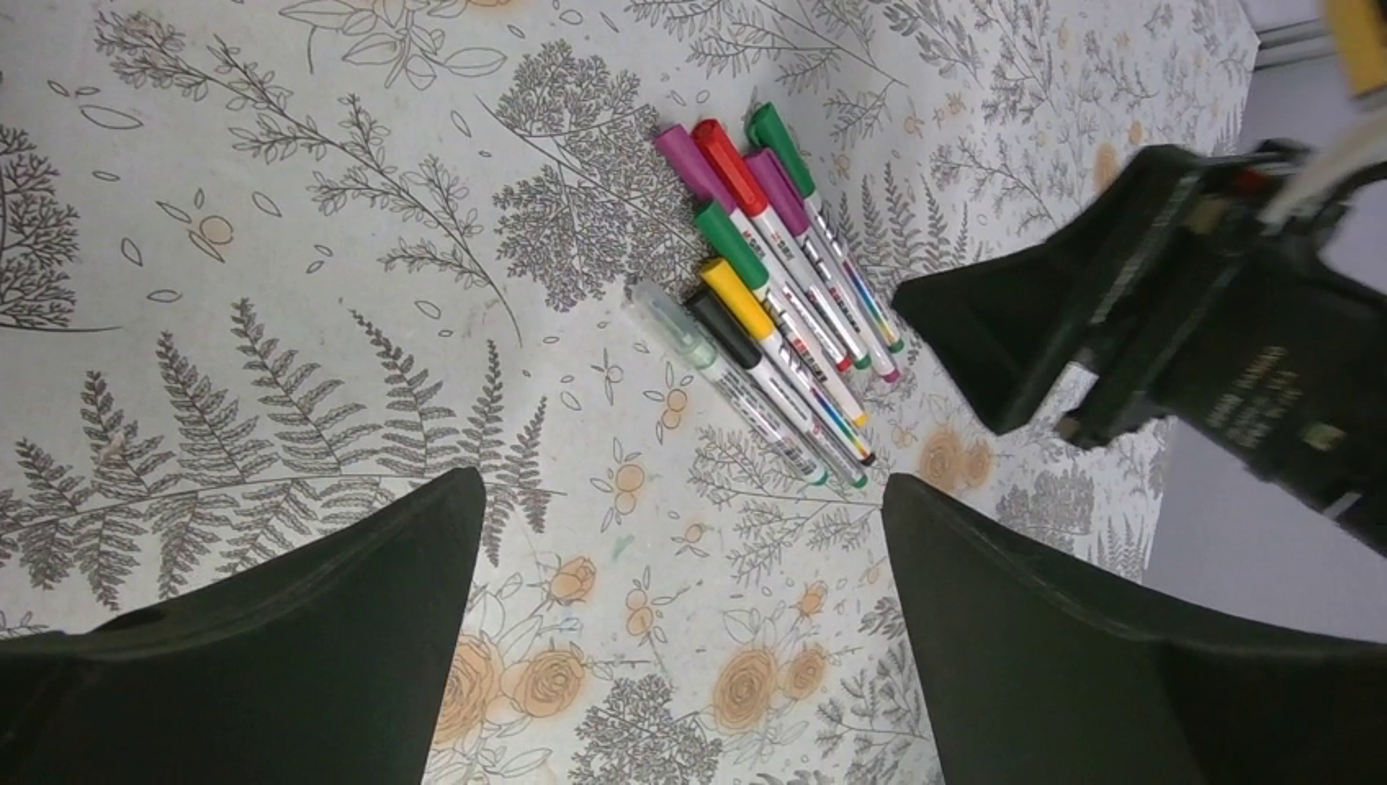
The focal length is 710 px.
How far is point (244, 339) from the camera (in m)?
0.19
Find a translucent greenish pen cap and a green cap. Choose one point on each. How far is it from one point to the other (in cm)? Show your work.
Translucent greenish pen cap: at (666, 319), depth: about 27.0 cm
Green cap: at (767, 131), depth: about 28.7 cm
Difference across the image: about 8.9 cm
Depth difference = 28.7 - 27.0 = 1.7 cm
Total distance = sqrt(difference across the image^2 + depth difference^2) = sqrt(8.9^2 + 1.7^2) = 9.1 cm
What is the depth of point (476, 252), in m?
0.23
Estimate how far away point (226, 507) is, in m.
0.19
